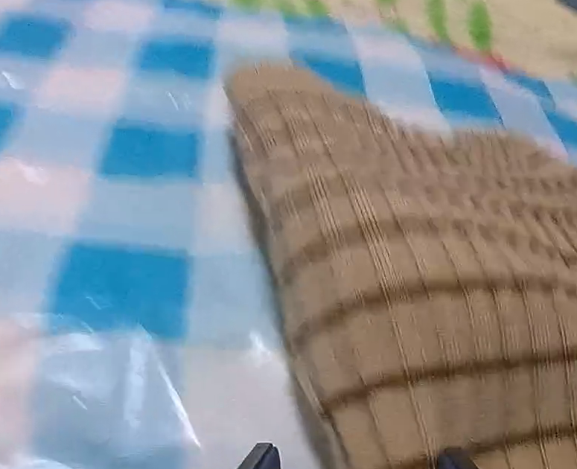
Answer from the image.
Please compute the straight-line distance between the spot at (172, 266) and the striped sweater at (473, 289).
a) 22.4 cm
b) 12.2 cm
b)
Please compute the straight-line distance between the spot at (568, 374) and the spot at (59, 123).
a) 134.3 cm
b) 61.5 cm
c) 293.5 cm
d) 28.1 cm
d)
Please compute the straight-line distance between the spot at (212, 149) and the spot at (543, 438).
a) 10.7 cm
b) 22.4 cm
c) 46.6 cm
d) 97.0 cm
b)
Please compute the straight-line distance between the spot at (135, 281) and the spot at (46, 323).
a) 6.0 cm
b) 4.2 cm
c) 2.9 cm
b)
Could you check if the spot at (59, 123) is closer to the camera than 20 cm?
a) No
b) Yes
a)
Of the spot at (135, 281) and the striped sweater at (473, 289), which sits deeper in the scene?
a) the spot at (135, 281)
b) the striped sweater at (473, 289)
a)
